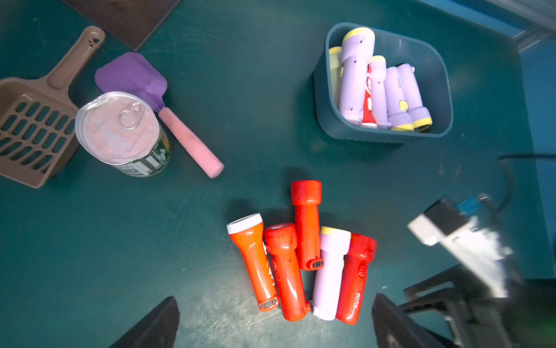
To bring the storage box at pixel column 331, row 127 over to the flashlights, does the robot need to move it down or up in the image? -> Down
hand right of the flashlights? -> No
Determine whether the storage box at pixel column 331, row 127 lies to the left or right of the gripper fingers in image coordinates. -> Right
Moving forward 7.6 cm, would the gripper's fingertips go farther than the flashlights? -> No
